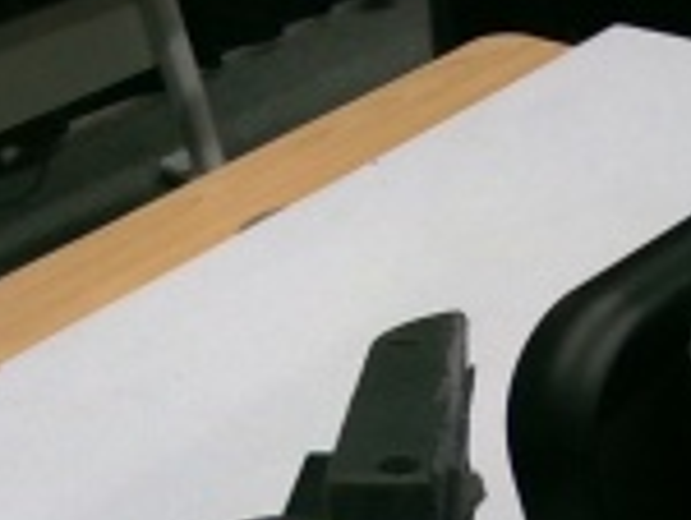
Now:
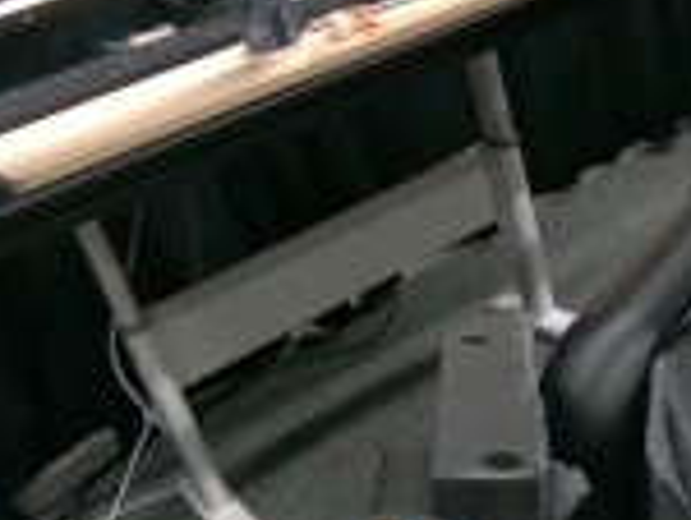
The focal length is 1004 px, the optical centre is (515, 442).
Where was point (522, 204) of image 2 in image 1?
[180, 48]
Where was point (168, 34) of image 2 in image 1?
out of view
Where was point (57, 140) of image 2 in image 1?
out of view
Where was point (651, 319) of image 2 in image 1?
on the gripper
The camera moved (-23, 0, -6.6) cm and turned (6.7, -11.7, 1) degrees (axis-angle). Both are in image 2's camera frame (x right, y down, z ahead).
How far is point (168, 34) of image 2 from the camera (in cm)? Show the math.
Match in image 1: out of view, so can't triangulate
Estimated depth ≈ 144.9 cm
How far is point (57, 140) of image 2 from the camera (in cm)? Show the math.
Match in image 1: out of view, so can't triangulate
Estimated depth ≈ 110.7 cm
